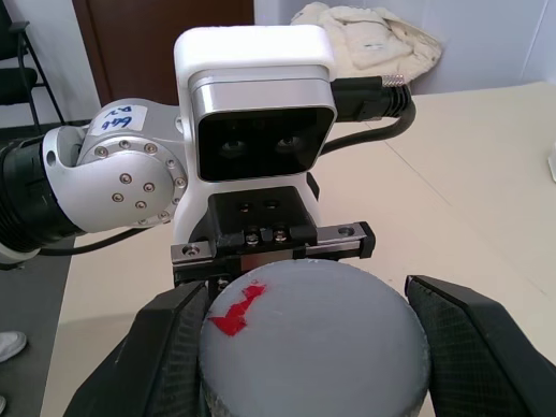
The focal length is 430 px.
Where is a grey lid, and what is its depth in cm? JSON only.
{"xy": [326, 365], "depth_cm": 8.4}
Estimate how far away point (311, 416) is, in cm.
7.7
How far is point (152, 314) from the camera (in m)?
0.079
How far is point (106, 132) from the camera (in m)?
0.209
